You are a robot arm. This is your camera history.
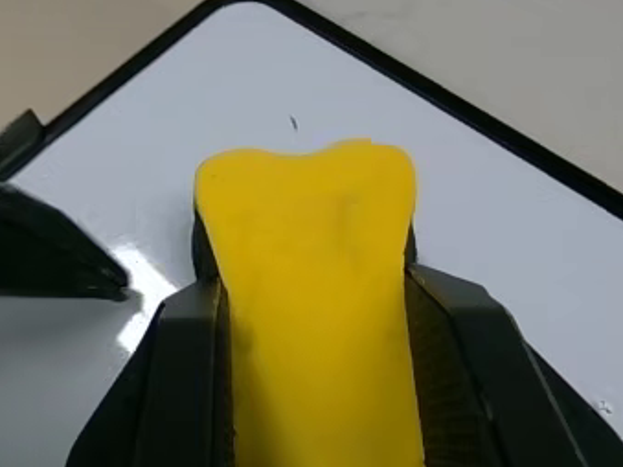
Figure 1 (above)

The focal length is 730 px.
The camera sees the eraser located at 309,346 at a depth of 0.099 m.
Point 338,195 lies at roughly 0.110 m from the camera.
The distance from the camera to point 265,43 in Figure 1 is 0.160 m.
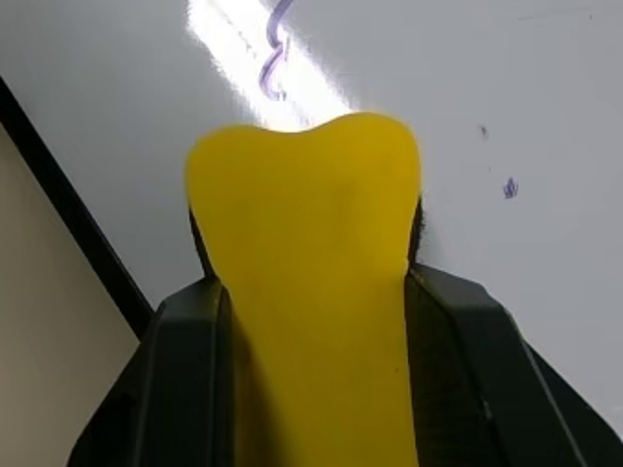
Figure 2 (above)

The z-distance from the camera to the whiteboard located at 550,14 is 0.125 m.
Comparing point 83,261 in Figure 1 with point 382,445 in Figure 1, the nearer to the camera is point 382,445 in Figure 1.
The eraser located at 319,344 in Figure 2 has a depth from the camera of 0.095 m.
